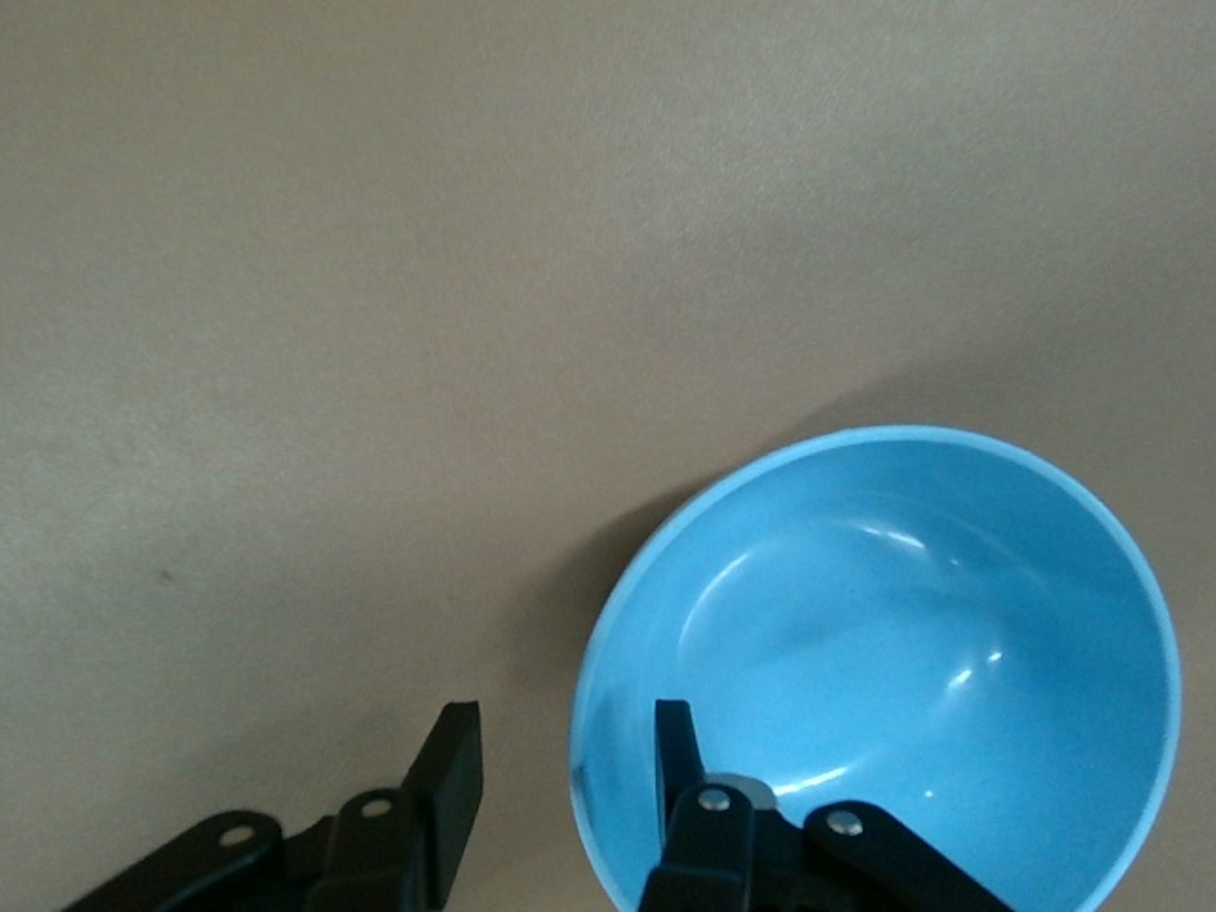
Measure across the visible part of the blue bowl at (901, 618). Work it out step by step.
Actual span ≈ 13.1 cm
Opposite edges: (582, 667), (1179, 670)
Span in pixels = √((1179 − 582)² + (670 − 667)²) = 597 px
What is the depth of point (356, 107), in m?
0.18
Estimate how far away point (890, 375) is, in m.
0.20
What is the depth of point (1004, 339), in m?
0.20
